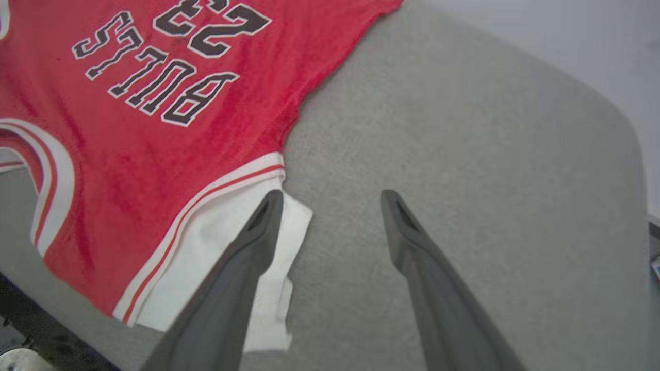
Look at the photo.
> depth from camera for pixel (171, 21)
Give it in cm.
The camera is 24.1 cm from pixel (171, 21).
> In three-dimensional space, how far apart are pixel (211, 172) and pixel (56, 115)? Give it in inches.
Roughly 5.7 in in a straight line.
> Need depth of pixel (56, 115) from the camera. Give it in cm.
Roughly 19.7 cm from the viewpoint.
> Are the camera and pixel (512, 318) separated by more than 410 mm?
no
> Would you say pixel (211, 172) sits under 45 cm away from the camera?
yes
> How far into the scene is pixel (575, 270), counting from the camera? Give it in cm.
20.1 cm from the camera.
